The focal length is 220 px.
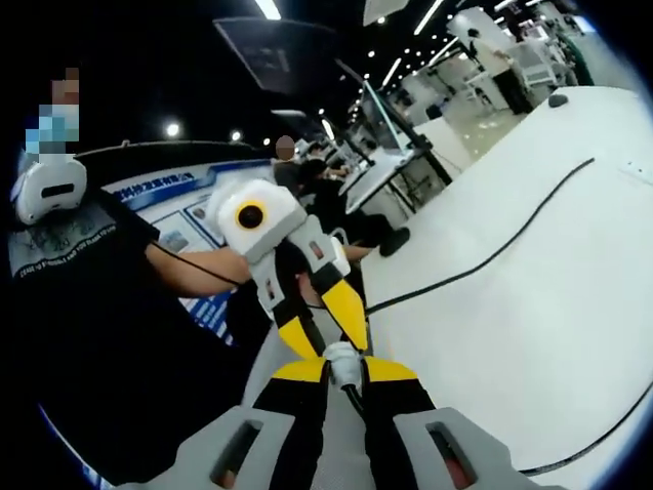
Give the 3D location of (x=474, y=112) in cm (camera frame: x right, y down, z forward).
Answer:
(300.7, -282.1, 309.2)

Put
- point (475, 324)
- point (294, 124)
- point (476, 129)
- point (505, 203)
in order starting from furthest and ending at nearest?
point (476, 129), point (294, 124), point (505, 203), point (475, 324)

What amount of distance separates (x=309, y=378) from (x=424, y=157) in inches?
30.04

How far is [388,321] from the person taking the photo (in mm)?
368

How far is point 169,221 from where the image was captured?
150.7cm

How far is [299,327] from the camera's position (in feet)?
0.523

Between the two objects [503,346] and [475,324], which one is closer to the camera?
[503,346]

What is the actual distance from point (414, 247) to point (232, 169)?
3059 mm

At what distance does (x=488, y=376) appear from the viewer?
153mm

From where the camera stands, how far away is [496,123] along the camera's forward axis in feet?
7.251

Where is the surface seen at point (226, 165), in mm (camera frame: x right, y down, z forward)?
(-1479, -1172, 2795)

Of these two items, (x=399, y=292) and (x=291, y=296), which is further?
(x=399, y=292)

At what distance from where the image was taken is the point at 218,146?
265.3 cm

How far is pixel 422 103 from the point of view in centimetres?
412.0

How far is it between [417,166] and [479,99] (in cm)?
284.7

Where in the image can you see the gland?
[344,360]

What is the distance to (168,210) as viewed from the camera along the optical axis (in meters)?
1.563

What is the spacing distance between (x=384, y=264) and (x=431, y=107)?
552.0cm
